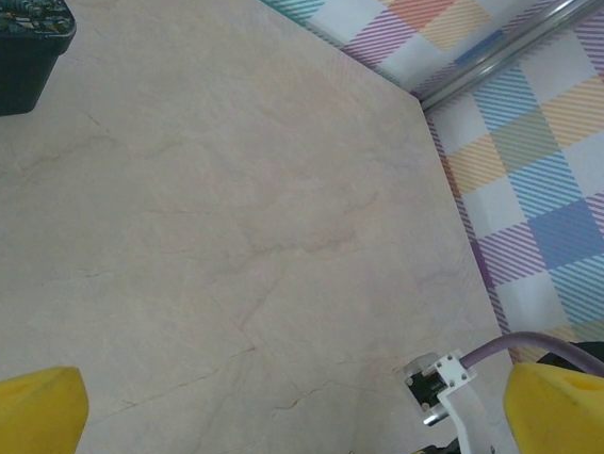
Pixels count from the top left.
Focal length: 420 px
- Checking: how far is point (265,204) from my camera right now (cm)? Return JSON.
- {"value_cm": 38.3}
- How far is point (418,308) from point (323,300) (cm)? Return JSON.
- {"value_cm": 16.4}
- Compare the depth of point (323,300) and point (418,308); which is closer to the camera? Return JSON.
- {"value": "point (323,300)"}
- What is the distance between the camera and point (550,432) (cm)? Return JSON.
- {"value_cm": 8.0}
